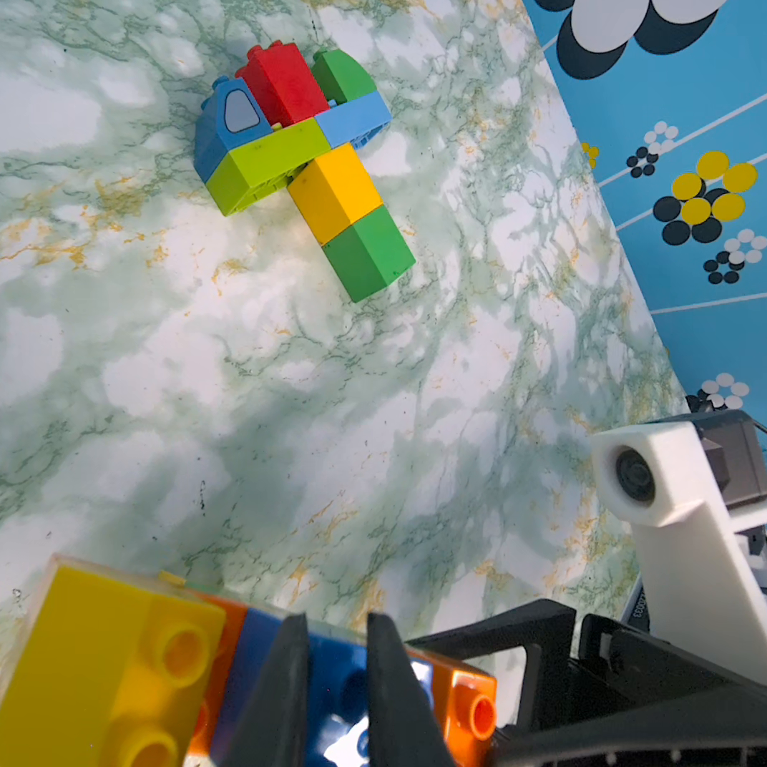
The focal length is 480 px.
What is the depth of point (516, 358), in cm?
38.8
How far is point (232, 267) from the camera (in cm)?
25.5
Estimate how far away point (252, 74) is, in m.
0.26
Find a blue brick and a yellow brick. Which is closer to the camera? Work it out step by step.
Blue brick: pixel (230, 105), depth ≈ 23.5 cm
Yellow brick: pixel (106, 675), depth ≈ 8.7 cm
Comparison: 8.7 < 23.5
Closer: yellow brick
